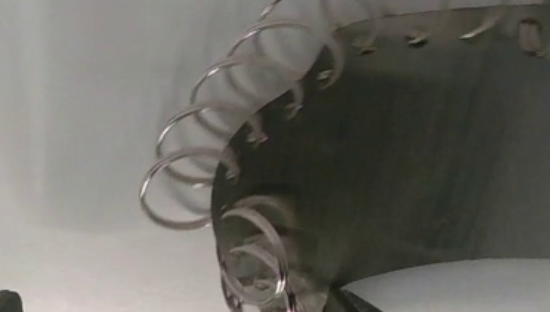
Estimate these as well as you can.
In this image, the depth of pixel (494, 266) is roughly 14.5 cm.
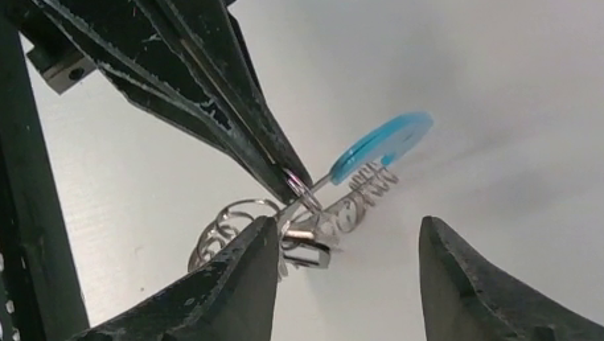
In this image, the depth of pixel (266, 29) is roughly 39.6 cm.
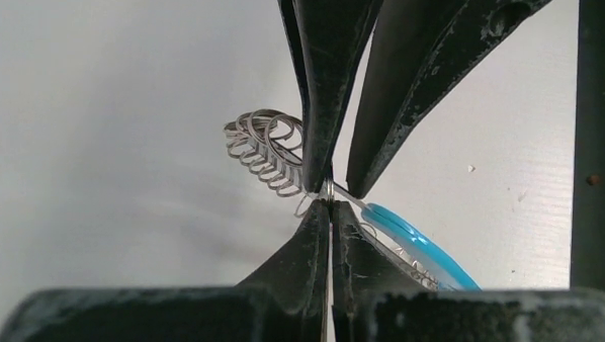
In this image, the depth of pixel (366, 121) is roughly 13.0 cm.
